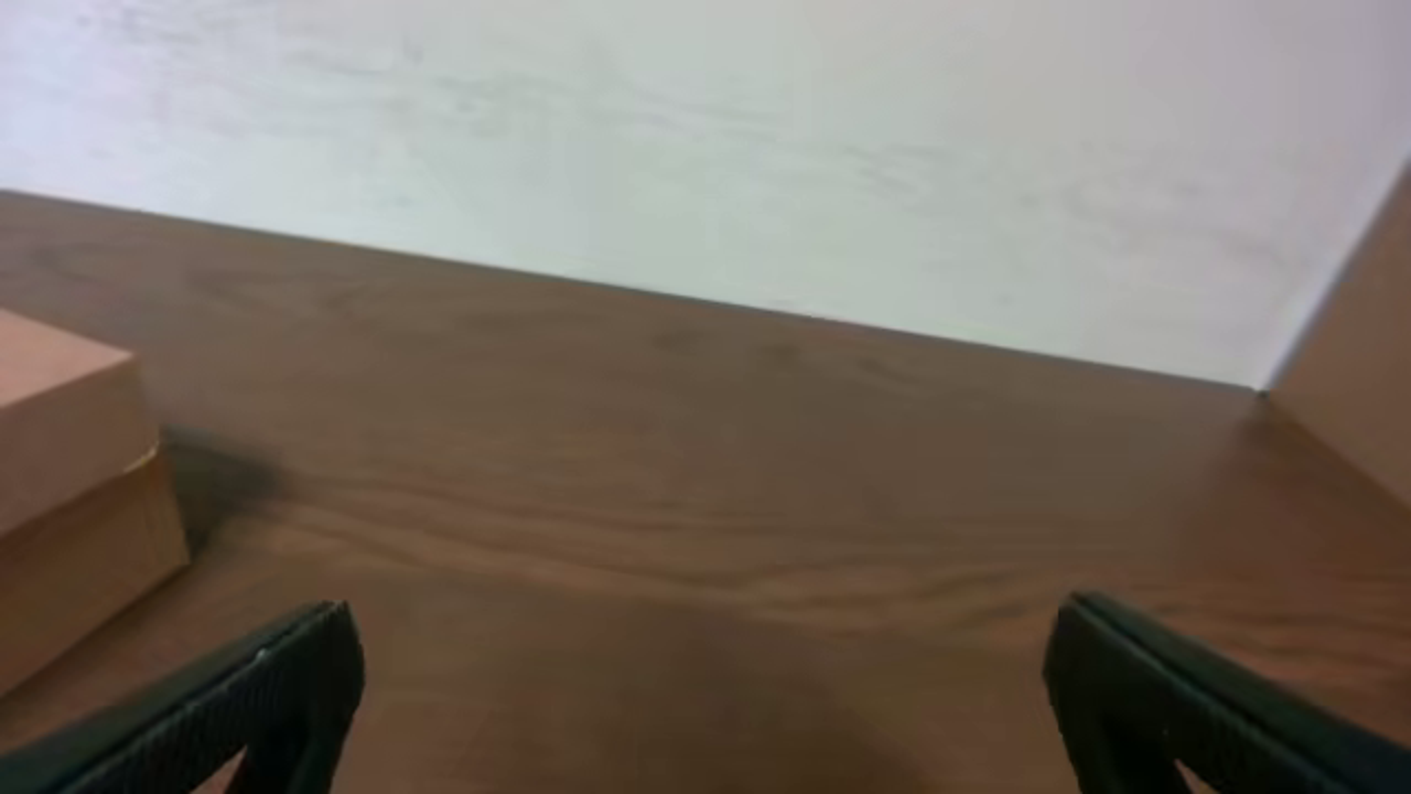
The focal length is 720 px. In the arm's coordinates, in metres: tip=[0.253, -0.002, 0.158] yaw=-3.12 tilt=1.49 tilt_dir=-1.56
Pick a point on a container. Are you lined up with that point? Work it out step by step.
Container: pixel (65, 486)
Where the gripper would land if lowered vertically: below the image
Error right in the image ~ -0.197 m
Error up in the image ~ 0.121 m
Image right, in the arm's axes = (cos(yaw), sin(yaw)) = (cos(-3.12), sin(-3.12)) = (-1.000, -0.022)
Image up, in the arm's axes = (-sin(yaw), cos(yaw)) = (0.022, -1.000)
Move = error right * image right + error up * image up = -0.197 * (-1.000, -0.022) + 0.121 * (0.022, -1.000) = (0.200, -0.117) m
New position = tip + move = (0.253, -0.002) + (0.200, -0.117) = (0.453, -0.119) m
Length of the move = sqrt(0.200**2 + (-0.117)**2) = 0.232 m
Lined up (within 0.02 m)? 0.232 >= 0.02, so no
